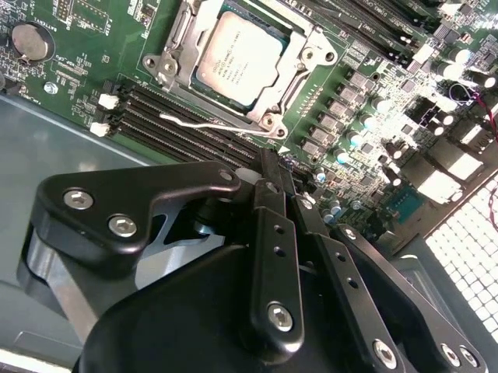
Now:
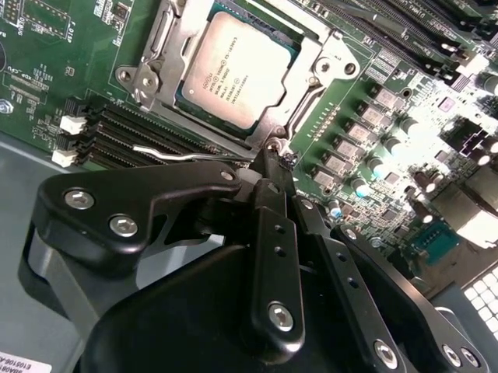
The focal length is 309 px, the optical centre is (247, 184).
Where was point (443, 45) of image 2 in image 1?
[401, 37]
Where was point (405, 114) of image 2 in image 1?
[375, 94]
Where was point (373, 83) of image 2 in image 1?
[349, 68]
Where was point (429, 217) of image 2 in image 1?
[398, 181]
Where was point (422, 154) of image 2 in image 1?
[390, 127]
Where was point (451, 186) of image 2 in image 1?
[416, 155]
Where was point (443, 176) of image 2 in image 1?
[409, 146]
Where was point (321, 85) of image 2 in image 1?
[307, 70]
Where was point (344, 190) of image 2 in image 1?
[328, 159]
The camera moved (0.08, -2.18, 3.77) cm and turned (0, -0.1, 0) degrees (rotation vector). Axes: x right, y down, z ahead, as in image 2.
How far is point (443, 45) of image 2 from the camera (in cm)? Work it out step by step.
Match in image 1: (401, 37)
Lens distortion: small
Without the rotation = (401, 37) rotated by (0, 0.1, 0) degrees = (402, 37)
Disparity in x = 402 - 443 = -41 px
Pixels from centre = 402 - 247 = 155 px
Depth = (focal length * move right - pixels from centre * move ahead) / disparity = (309 * 0.08 - 155 * 3.77) / (-41) = (24.72 - 584.35) / (-41) = -559.63 / (-41) = 13.6 cm
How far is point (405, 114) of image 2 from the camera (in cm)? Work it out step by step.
Match in image 1: (375, 94)
Lens distortion: small
Without the rotation = (375, 94) rotated by (0, 0.1, 0) degrees = (376, 94)
Disparity in x = 376 - 405 = -29 px
Pixels from centre = 376 - 247 = 129 px
Depth = (focal length * move right - pixels from centre * move ahead) / disparity = (309 * 0.08 - 129 * 3.77) / (-29) = (24.72 - 486.33) / (-29) = -461.61 / (-29) = 15.9 cm
